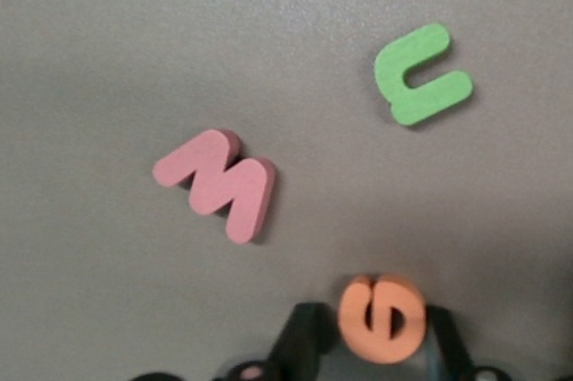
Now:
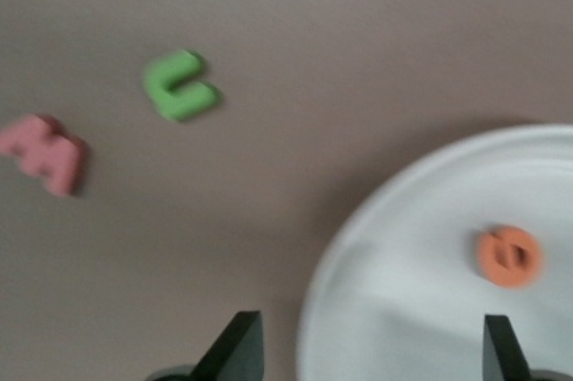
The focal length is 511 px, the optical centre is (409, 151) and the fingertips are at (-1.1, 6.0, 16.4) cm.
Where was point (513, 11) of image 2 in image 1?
out of view
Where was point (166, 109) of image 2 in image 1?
[401, 109]
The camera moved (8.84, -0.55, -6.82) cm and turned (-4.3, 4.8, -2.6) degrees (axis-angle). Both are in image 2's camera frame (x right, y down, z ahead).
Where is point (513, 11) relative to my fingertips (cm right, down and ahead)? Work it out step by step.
Same point in image 1: out of view, so can't triangulate
Depth ~ 20.9 cm
Right of the camera = (x - centre x) * depth / focal length = (513 - 409) * 20.9 / 511 = 4.3 cm
Down from the camera = (y - centre y) * depth / focal length = (11 - 151) * 20.9 / 511 = -5.7 cm
From the fingertips = (right, down, depth) - fingertips = (4.3, -5.7, 20.9) - (-1.1, 6.0, 16.4) = (5.4, -11.7, 4.5) cm
Between the fingers? no
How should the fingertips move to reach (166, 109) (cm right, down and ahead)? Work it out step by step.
Same point in image 1: (401, 109)
Lens distortion: small
Without the rotation = (401, 109) rotated by (4.3, -4.8, 2.6) degrees = (361, 68)
Disparity in x = 361 - 166 = 195 px
Pixels from centre = 361 - 409 = -48 px
Depth = (focal length * move right - pixels from centre * move ahead) / disparity = (511 * 8.84 - (-48) * (-6.82)) / 195 = (4517.24 - 327.36) / 195 = 4189.88 / 195 = 21.5 cm
Right of the camera = (x - centre x) * depth / focal length = (166 - 409) * 21.5 / 511 = -10.2 cm
Down from the camera = (y - centre y) * depth / focal length = (109 - 151) * 21.5 / 511 = -1.8 cm
From the fingertips = (right, down, depth) - fingertips = (-10.2, -1.8, 21.5) - (-1.1, 6.0, 16.4) = (-9.1, -7.8, 5.1) cm
Between the fingers? no
